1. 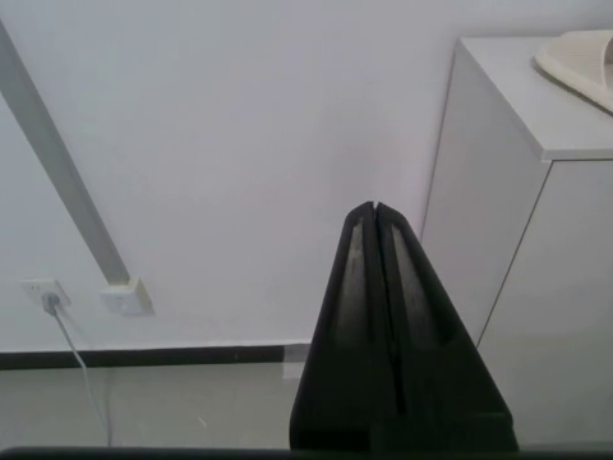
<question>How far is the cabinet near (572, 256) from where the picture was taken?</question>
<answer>roughly 35.3cm</answer>
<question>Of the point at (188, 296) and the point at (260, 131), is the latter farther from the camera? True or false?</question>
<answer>false</answer>
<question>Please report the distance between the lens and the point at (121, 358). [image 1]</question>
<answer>roughly 97.0cm</answer>
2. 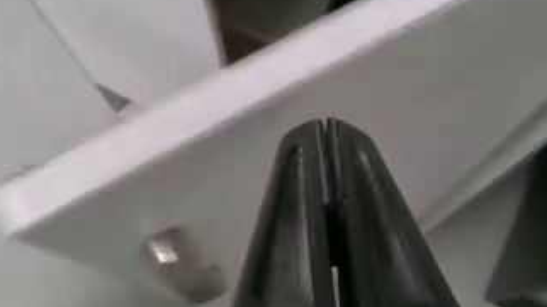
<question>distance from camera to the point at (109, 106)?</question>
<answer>roughly 96.7cm</answer>
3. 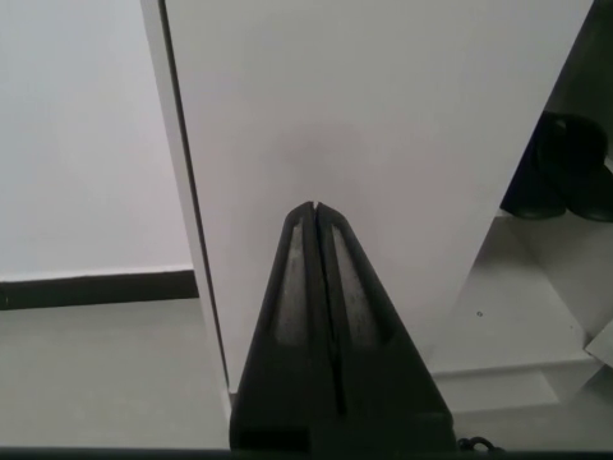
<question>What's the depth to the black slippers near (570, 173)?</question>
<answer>roughly 45.2cm</answer>
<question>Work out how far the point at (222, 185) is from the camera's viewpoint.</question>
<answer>roughly 27.3cm</answer>
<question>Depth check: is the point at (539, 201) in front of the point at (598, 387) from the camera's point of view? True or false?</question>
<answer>true</answer>
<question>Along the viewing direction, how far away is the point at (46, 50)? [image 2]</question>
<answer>roughly 101.6cm</answer>
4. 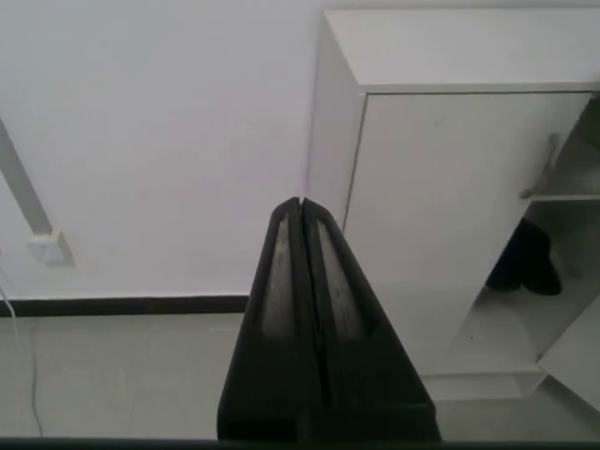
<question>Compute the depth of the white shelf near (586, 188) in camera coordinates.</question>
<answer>roughly 64.7cm</answer>
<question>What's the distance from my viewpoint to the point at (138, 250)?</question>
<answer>roughly 88.2cm</answer>
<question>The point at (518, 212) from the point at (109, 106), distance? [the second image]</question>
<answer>roughly 72.2cm</answer>
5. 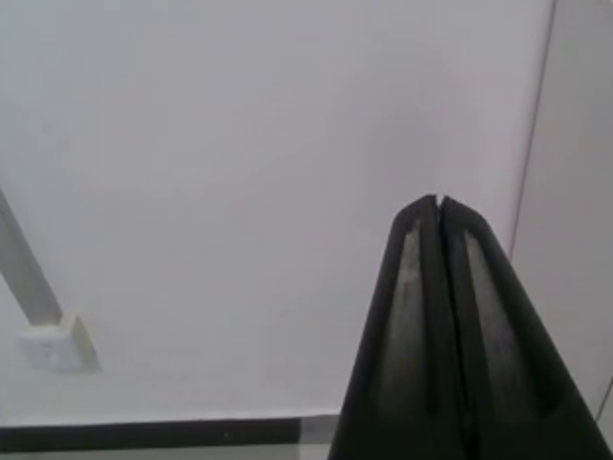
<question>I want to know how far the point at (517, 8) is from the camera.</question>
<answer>roughly 52.3cm</answer>
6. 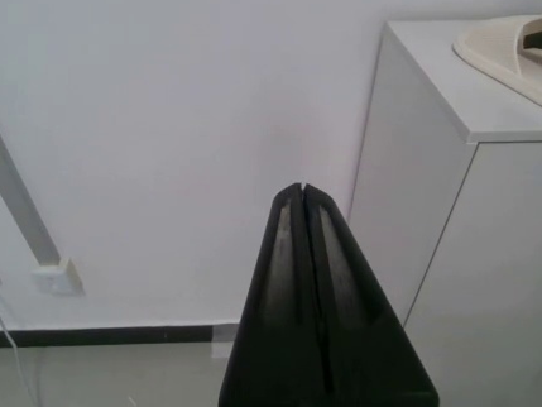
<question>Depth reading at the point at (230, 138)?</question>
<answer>roughly 60.8cm</answer>
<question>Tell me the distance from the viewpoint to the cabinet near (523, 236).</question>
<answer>roughly 37.5cm</answer>
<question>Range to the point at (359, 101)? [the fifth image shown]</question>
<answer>roughly 59.1cm</answer>
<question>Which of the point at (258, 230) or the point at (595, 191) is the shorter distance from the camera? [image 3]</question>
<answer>the point at (258, 230)</answer>
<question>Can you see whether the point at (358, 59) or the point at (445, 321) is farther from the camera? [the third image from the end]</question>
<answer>the point at (445, 321)</answer>
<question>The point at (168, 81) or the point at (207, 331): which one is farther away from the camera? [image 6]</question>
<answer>the point at (207, 331)</answer>
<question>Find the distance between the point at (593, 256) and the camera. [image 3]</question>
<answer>roughly 54.3cm</answer>
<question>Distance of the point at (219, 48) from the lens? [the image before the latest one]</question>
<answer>roughly 56.5cm</answer>
